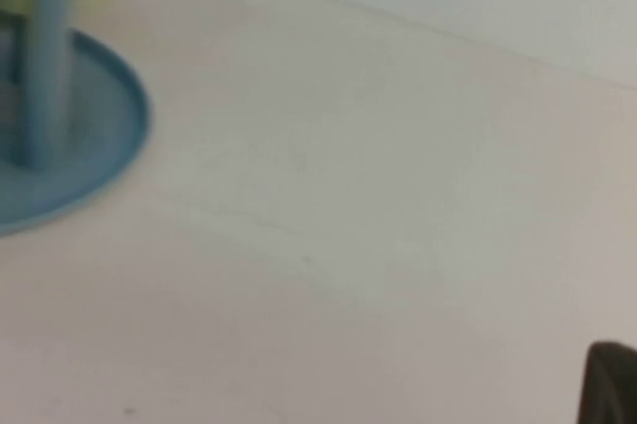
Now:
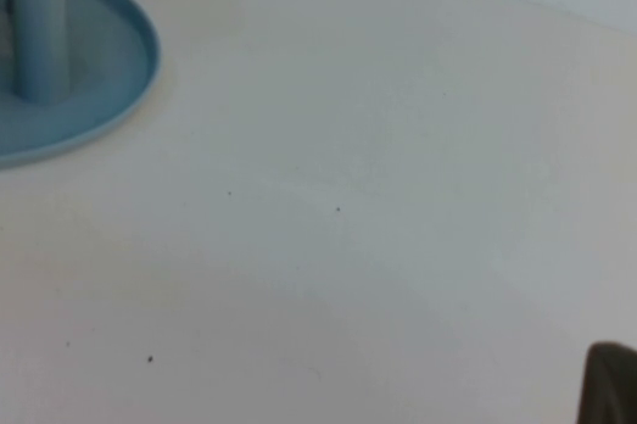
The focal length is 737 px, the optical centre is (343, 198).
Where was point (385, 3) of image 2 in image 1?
[364, 55]
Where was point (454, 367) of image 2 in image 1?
[421, 414]
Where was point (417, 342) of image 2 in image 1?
[386, 392]
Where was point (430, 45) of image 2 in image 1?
[406, 97]
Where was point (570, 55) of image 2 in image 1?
[539, 102]
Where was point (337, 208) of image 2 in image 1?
[316, 263]
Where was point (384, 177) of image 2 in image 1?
[359, 231]
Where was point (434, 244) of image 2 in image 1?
[405, 295]
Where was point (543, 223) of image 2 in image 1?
[508, 272]
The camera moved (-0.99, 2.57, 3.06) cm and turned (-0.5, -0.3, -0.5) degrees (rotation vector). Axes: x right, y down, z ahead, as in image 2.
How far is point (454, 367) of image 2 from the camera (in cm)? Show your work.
Match in image 1: (421, 414)
Lens distortion: small
Corrected for the turn = (421, 414) rotated by (0.5, 0.3, 0.5) degrees = (423, 408)
Shift in y = 408 - 367 = 41 px
Pixels from centre = 408 - 198 = 210 px
Depth = (focal length * move down - pixels from centre * move ahead) / shift = (737 * 2.57 - 210 * 3.06) / 41 = (1894.09 - 642.6) / 41 = 1251.49 / 41 = 30.5 cm
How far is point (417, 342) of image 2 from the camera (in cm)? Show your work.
Match in image 1: (386, 392)
Lens distortion: small
Corrected for the turn = (386, 392) rotated by (0.5, 0.3, 0.5) degrees = (388, 386)
Shift in y = 386 - 342 = 44 px
Pixels from centre = 386 - 198 = 188 px
Depth = (focal length * move down - pixels from centre * move ahead) / shift = (737 * 2.57 - 188 * 3.06) / 44 = (1894.09 - 575.28) / 44 = 1318.81 / 44 = 30.0 cm
